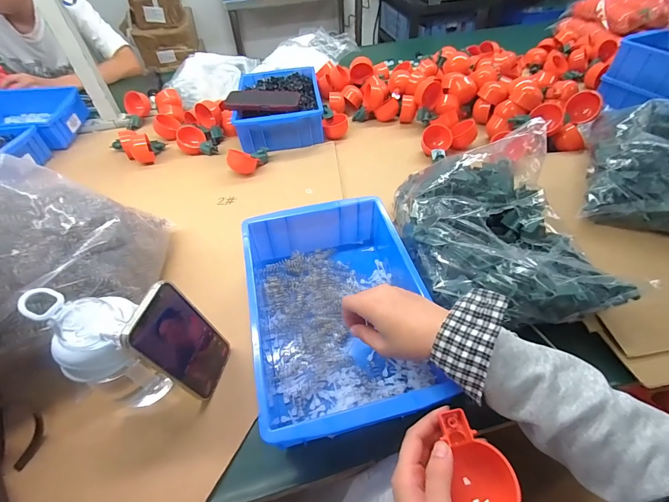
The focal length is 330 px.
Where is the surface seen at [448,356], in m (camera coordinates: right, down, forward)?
(0.099, 0.091, 0.290)

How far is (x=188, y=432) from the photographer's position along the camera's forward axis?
0.378 meters

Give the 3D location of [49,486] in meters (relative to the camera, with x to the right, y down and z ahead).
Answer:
(-0.289, 0.239, 0.339)

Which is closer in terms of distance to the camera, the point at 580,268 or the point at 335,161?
the point at 580,268

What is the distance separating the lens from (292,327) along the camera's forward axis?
441mm

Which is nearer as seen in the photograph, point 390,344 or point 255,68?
point 390,344

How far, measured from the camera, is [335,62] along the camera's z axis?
108.8 centimetres

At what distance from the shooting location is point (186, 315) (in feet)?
1.197

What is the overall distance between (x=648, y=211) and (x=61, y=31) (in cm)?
121.9

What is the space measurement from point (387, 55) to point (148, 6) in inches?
57.77

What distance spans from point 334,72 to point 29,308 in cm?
85.9

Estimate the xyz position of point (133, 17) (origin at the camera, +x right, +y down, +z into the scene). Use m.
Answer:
(-1.124, -1.306, 1.873)

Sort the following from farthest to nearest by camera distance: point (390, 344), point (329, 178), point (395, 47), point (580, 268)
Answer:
point (395, 47) > point (329, 178) > point (580, 268) > point (390, 344)

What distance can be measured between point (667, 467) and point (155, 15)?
2.526m

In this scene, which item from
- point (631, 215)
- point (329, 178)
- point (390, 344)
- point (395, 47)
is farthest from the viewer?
point (395, 47)

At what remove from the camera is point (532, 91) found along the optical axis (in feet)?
2.328

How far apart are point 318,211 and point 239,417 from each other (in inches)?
11.30

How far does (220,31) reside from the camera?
231.3 cm

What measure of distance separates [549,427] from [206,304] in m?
0.435

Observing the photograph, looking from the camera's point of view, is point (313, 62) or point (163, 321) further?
point (313, 62)

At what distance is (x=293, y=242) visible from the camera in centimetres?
52.0

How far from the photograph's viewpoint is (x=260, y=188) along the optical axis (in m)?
0.699

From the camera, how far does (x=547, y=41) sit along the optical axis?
40.79 inches
